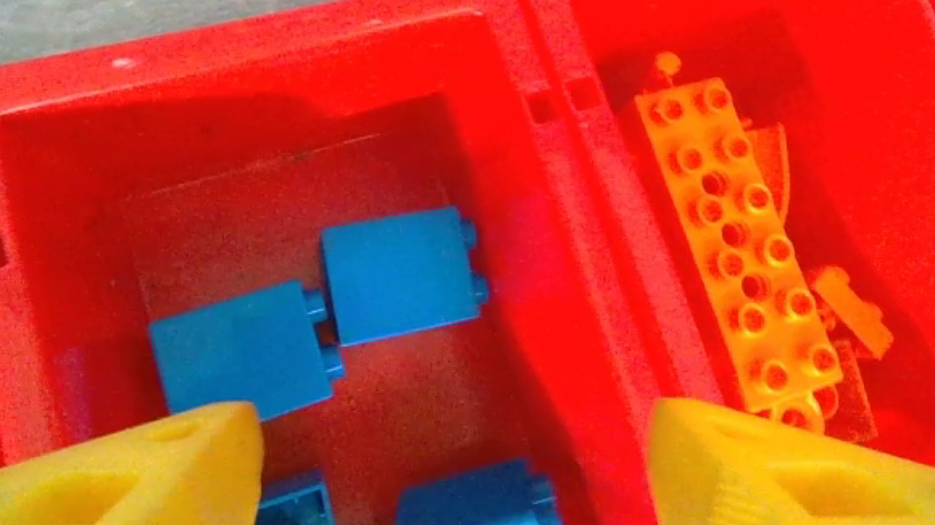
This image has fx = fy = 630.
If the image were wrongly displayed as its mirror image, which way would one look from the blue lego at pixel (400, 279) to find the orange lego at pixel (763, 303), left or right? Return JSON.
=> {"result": "left"}
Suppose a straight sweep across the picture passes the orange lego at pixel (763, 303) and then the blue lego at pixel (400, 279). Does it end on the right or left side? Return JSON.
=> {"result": "left"}
